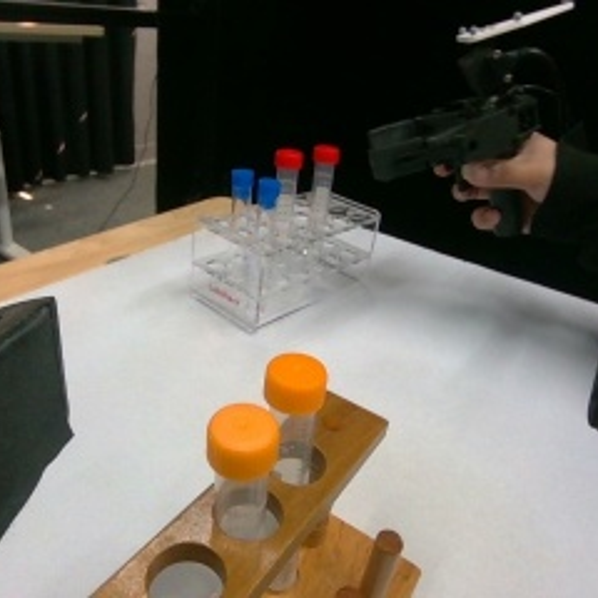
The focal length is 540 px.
For the orange cap @ 242,429, the width is 0.020 metres.
Measured from the camera, the orange cap @ 242,429 is 0.154 metres away.
A string stretched from the blue cap @ 267,183 to the orange cap @ 242,429 would measure 0.270 metres.
